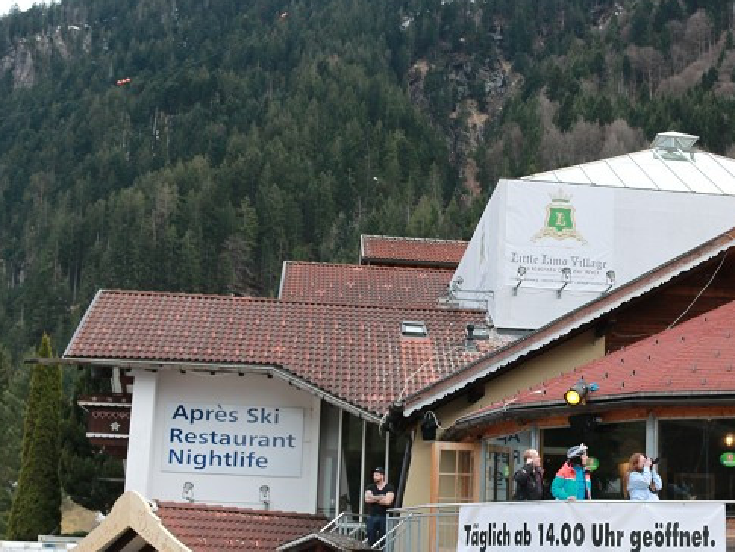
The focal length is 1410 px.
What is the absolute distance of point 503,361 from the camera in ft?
80.4

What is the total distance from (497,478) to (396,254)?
33.6 metres

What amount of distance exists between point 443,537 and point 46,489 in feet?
102

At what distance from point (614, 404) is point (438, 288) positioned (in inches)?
1062

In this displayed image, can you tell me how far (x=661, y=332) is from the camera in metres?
23.4

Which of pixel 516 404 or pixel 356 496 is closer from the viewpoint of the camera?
pixel 516 404

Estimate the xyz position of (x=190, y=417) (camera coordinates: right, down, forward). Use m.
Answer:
(-3.63, 2.93, 29.47)

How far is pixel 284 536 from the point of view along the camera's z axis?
2447cm

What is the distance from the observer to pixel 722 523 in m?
17.6

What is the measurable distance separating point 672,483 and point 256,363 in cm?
1100

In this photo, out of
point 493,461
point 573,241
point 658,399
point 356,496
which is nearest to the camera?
point 658,399

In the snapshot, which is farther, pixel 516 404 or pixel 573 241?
pixel 573 241

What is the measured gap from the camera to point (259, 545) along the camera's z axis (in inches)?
943

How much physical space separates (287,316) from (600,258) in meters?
9.88

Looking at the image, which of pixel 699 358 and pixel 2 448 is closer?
pixel 699 358

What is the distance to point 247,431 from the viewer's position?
29.4m

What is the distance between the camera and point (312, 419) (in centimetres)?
2946

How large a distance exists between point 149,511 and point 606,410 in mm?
7827

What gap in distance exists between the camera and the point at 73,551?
23772mm

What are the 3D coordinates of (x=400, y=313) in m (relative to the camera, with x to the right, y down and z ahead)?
(0.78, 0.86, 32.74)

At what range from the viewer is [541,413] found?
20.9m

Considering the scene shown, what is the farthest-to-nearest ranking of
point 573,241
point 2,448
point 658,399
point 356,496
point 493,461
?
point 2,448
point 573,241
point 356,496
point 493,461
point 658,399

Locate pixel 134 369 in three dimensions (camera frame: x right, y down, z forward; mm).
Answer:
(-4699, 1906, 29186)
